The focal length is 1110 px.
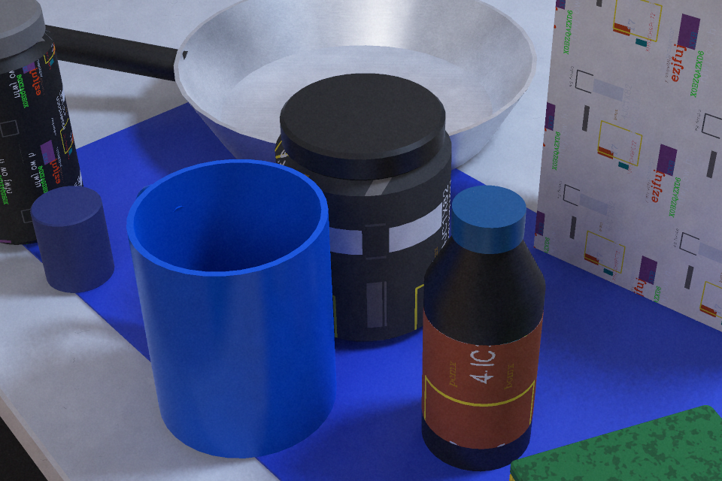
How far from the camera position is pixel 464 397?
482 mm

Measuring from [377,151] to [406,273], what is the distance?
7.2cm

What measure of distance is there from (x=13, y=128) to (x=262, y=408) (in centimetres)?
22.3

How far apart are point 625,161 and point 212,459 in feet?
0.83

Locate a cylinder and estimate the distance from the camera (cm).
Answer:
(73, 238), 59.5 cm

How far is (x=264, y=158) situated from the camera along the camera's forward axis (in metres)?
0.68

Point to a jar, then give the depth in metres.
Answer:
[374,192], 0.518 metres

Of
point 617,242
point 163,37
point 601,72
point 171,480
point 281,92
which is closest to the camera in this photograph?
point 171,480

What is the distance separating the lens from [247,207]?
0.54 meters

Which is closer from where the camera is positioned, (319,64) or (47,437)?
(47,437)

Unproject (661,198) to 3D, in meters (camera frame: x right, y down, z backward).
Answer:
(0.152, -0.022, -0.564)

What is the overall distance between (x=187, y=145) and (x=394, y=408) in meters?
0.28

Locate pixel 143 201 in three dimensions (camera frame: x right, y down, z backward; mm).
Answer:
(-97, -18, -498)

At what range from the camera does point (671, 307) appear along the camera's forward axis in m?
0.59

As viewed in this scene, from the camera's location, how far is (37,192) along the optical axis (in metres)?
0.63

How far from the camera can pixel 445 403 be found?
1.608 feet

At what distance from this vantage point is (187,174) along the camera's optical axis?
51.6cm

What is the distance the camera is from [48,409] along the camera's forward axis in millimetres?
548

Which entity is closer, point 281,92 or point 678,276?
point 678,276
